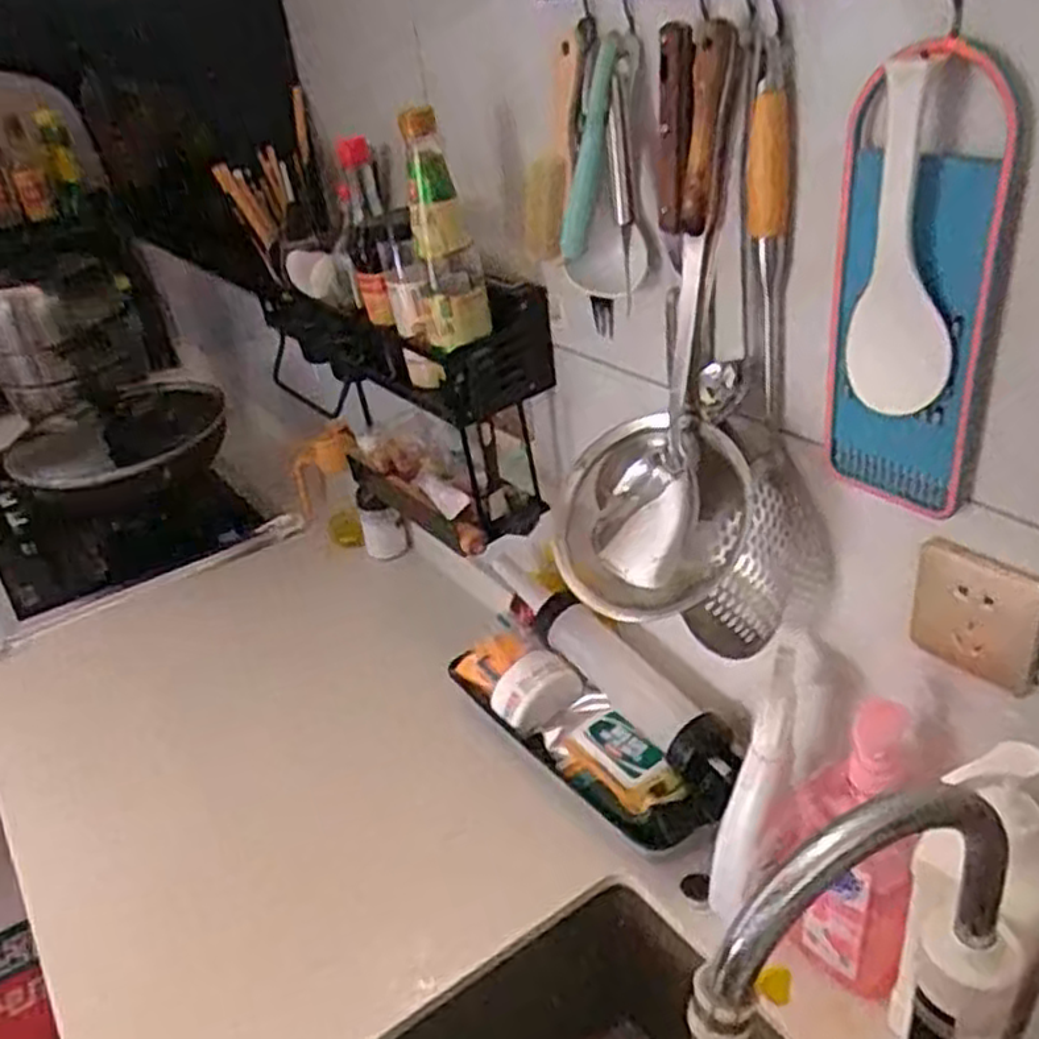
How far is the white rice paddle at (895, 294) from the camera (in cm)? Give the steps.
Edges: (900, 56), (897, 416)
True size ~ 20.5 cm
Apparent size = sqrt((900 - 897)**2 + (416 - 56)**2) = 360 px
Focal length ~ 910 px
Distance = focal length * true size / apparent size = 910 * 20.5 / 360 = 51.8 cm
